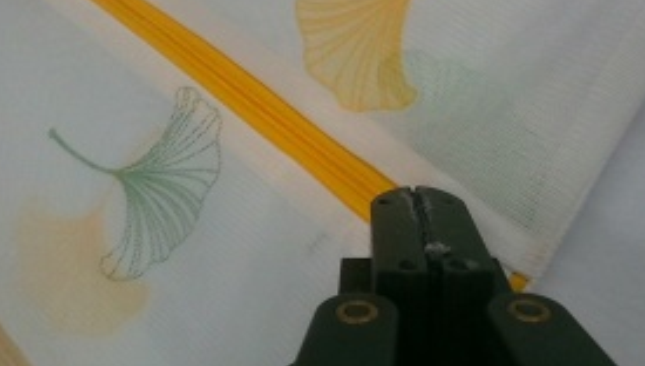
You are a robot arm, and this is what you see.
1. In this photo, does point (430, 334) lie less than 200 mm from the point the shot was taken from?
yep
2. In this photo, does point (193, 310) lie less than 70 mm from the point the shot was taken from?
nope
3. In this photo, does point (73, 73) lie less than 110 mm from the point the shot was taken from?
nope
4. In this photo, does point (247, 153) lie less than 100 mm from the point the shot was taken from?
nope
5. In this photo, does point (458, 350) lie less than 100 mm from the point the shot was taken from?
yep
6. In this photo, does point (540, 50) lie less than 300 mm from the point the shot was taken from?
yep
